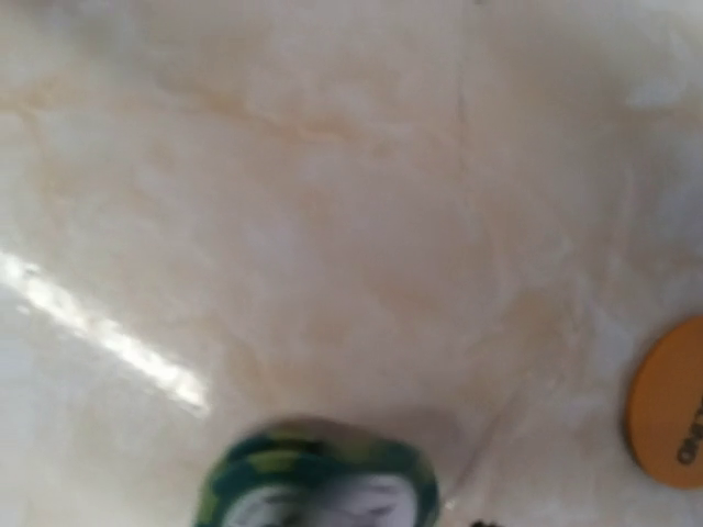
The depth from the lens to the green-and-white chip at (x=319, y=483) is 115 millimetres.
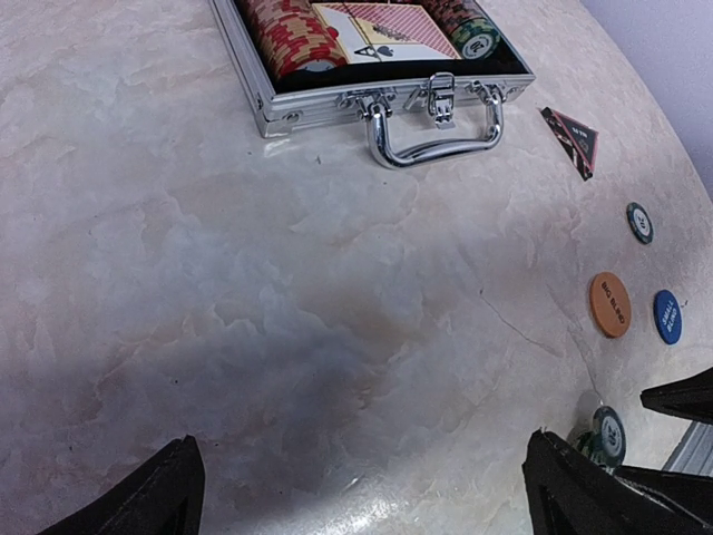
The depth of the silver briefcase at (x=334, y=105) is 195 millimetres.
